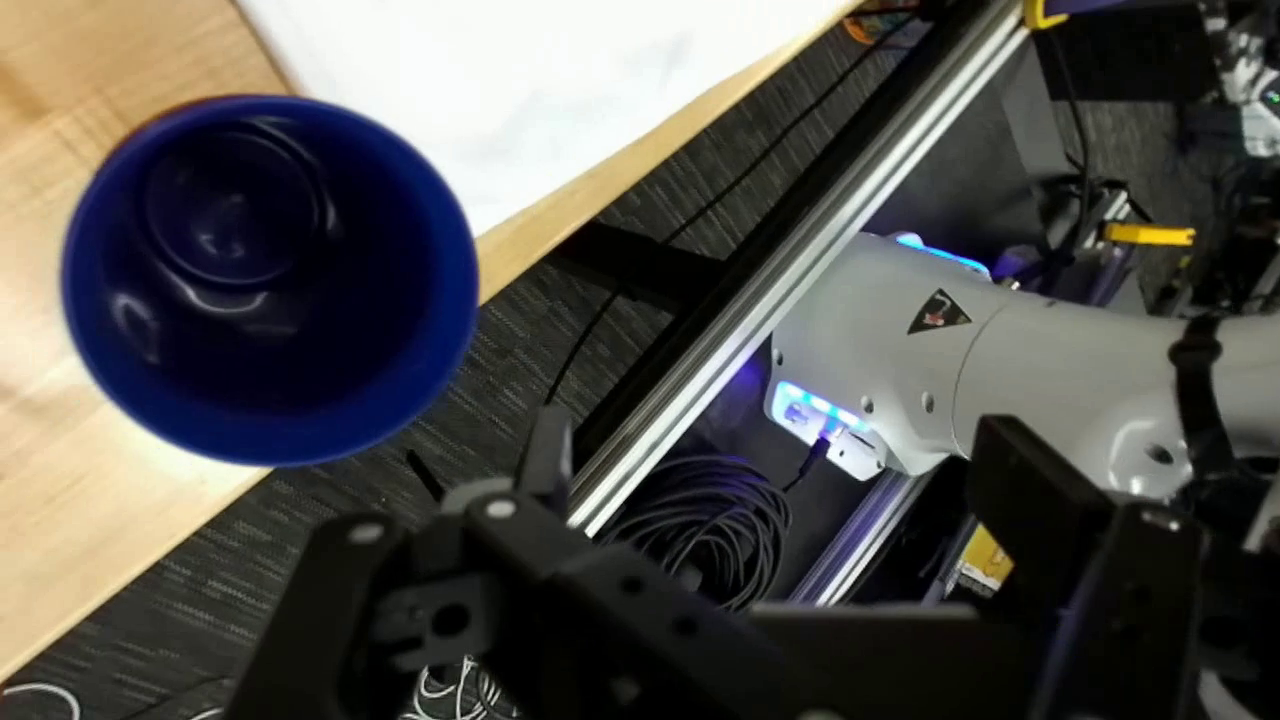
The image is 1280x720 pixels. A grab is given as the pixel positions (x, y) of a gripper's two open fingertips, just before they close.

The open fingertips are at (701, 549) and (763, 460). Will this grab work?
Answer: Yes

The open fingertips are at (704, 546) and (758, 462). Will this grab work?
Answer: Yes

